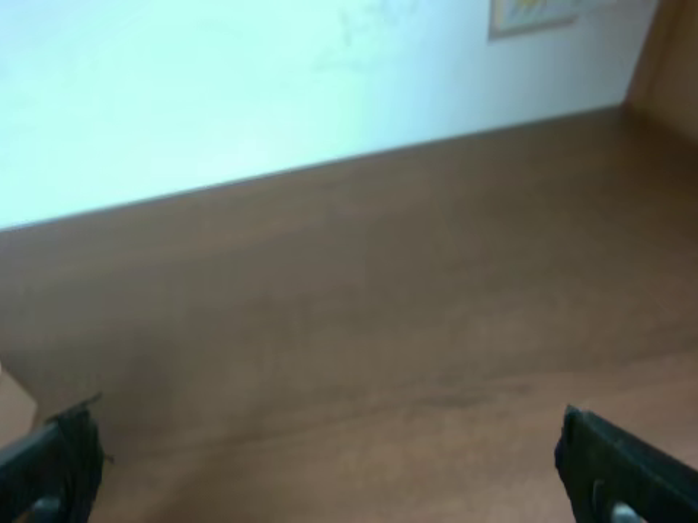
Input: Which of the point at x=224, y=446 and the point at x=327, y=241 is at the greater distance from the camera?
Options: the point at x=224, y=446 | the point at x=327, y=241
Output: the point at x=327, y=241
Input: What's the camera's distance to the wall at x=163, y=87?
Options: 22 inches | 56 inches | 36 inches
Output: 22 inches
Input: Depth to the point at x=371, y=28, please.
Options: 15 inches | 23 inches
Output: 23 inches
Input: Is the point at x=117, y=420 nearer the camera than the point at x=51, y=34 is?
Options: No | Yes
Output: Yes
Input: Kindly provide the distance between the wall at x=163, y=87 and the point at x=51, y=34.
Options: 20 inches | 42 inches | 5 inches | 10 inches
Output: 5 inches
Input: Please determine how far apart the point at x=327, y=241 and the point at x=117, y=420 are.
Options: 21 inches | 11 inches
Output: 11 inches
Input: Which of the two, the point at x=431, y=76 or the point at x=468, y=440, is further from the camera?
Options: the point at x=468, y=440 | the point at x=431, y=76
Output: the point at x=431, y=76
